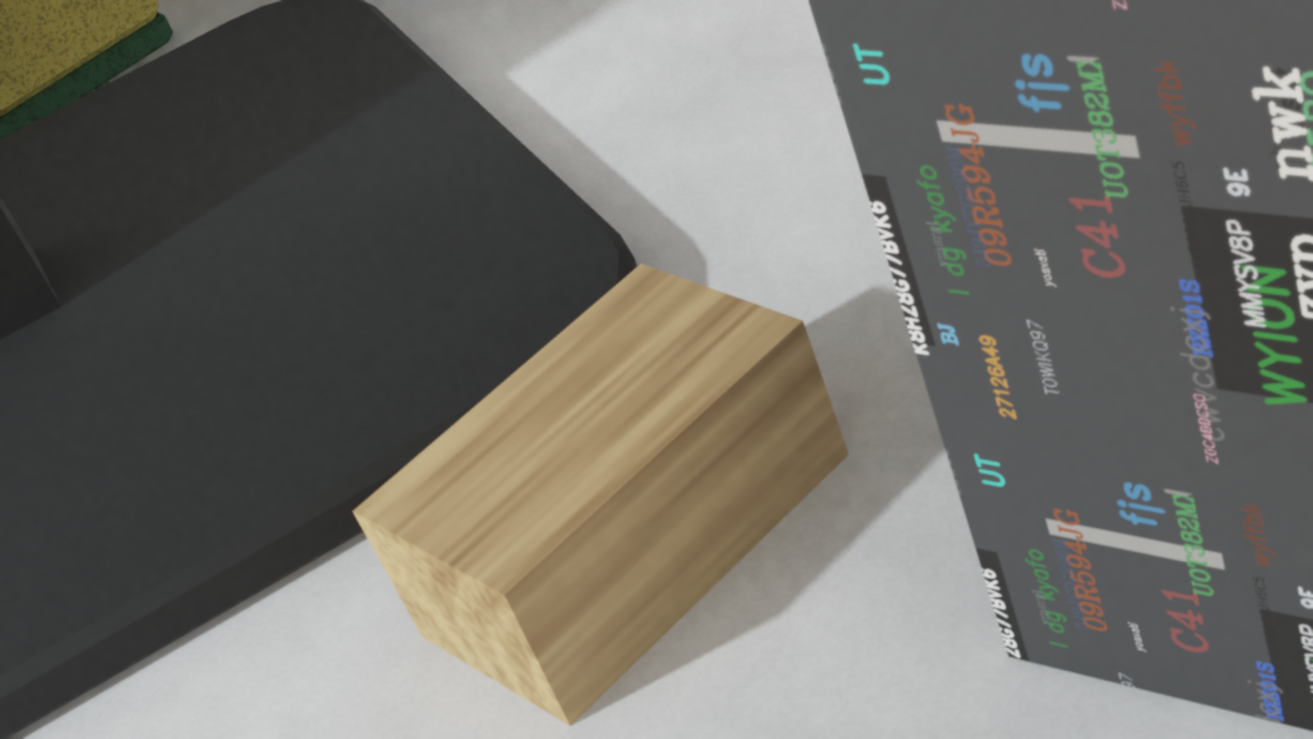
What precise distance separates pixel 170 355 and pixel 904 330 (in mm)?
122

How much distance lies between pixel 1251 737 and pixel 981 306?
0.199ft

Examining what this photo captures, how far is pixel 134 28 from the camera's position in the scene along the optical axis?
45.9 centimetres

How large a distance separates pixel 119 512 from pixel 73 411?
0.03m

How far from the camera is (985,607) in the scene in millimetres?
258

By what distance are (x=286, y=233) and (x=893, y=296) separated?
0.369 feet

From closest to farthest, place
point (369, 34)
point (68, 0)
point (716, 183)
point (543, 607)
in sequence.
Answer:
point (543, 607) → point (716, 183) → point (369, 34) → point (68, 0)

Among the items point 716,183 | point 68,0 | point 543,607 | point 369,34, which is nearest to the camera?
point 543,607

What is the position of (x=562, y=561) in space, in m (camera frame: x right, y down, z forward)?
(-0.012, 0.023, 0.255)

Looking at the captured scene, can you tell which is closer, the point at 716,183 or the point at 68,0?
the point at 716,183

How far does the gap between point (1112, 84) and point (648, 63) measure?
0.702 feet

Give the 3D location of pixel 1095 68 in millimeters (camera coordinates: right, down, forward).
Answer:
(38, -26, 183)

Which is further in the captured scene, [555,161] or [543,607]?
[555,161]

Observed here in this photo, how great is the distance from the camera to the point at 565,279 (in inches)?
12.77

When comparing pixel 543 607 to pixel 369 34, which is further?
pixel 369 34

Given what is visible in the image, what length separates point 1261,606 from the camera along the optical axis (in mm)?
218

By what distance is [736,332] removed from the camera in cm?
27.6

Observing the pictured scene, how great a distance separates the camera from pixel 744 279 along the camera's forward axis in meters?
0.33

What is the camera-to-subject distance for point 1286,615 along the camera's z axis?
21.7cm

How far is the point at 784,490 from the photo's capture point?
0.920 ft

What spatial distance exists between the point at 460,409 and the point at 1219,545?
0.13 metres

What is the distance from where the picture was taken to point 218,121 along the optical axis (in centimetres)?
40.4

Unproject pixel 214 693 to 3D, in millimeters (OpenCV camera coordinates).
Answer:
(-61, 45, 291)
